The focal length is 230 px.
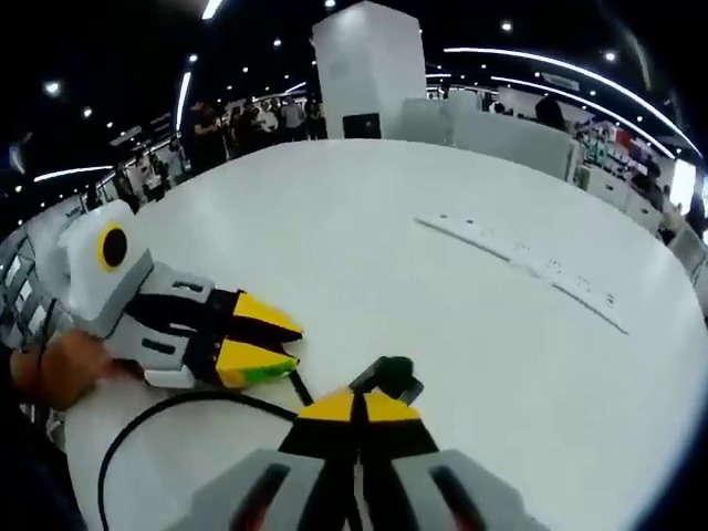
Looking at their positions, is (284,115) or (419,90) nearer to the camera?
(419,90)

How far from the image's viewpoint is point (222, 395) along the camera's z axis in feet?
0.413

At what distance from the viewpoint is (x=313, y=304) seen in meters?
0.188

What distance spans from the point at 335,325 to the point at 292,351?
1.46 inches

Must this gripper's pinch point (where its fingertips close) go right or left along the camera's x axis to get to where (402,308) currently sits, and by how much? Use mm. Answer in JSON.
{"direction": "right", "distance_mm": 24}

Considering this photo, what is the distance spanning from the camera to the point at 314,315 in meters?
0.178

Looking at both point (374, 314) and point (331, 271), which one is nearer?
point (374, 314)

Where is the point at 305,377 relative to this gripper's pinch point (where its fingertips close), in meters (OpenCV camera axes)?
(-0.044, 0.008, 0.010)

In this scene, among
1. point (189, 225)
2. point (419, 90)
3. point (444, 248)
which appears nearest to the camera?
point (444, 248)

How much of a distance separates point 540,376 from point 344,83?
10.404 feet

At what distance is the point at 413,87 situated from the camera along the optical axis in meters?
2.127

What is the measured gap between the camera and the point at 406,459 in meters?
0.050

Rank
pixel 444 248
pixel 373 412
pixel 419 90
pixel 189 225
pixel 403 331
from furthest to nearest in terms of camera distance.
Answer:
pixel 419 90, pixel 189 225, pixel 444 248, pixel 403 331, pixel 373 412

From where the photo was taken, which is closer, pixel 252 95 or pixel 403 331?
pixel 403 331

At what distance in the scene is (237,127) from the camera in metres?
3.629

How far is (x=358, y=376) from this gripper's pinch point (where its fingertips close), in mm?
12

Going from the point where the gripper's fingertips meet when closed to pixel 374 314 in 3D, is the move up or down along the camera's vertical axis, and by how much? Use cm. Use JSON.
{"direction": "up", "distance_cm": 2.9}

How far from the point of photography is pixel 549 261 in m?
0.195

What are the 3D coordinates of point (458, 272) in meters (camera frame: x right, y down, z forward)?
(0.094, -0.006, 0.199)

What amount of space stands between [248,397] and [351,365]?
0.236 ft

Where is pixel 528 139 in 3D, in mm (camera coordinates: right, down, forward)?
(619, -505, 549)

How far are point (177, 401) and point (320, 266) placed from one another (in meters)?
0.181

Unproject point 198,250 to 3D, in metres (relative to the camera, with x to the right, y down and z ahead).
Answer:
(-0.244, -0.045, 0.297)

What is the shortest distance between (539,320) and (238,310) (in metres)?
0.227

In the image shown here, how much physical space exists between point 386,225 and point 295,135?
5548mm

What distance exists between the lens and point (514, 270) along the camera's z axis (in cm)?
19.3

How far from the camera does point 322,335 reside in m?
0.163
